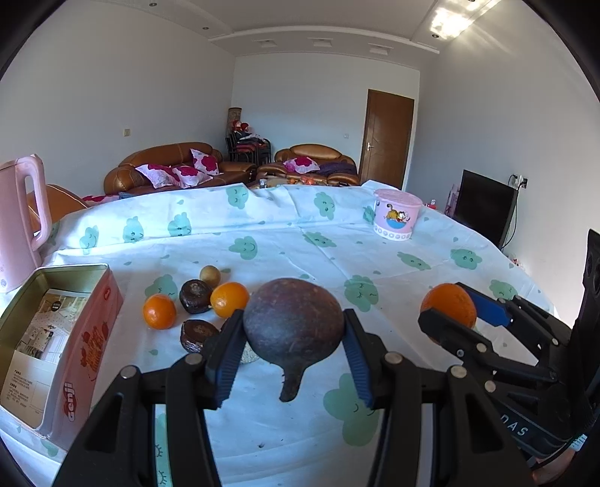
The z-distance from the camera to the surface at x=448, y=253 is thirty-seven centimetres.
Measured from the camera, the surface at x=129, y=112 is one hundred seventy-three centimetres away.
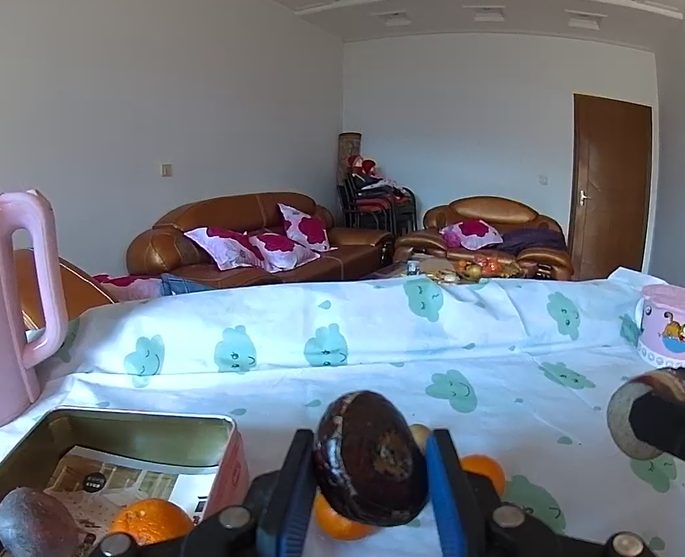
The z-distance from the camera to the surface at x=607, y=83 is three hundred twenty-three centimetres.
Measured from the camera, the surface at x=116, y=182 is two hundred twenty centimetres away.
